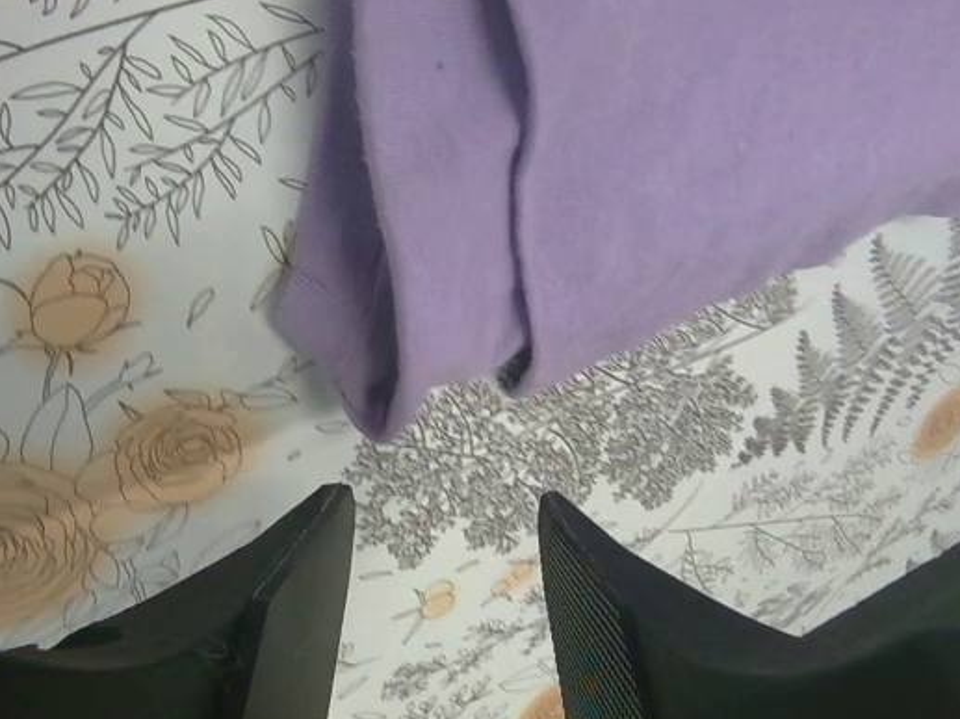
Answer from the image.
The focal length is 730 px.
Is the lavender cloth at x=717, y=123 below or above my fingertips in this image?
above

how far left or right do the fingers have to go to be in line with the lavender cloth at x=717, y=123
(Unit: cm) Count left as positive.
-6.2

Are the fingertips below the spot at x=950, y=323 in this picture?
yes

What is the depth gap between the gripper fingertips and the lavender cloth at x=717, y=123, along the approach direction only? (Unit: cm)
7.3

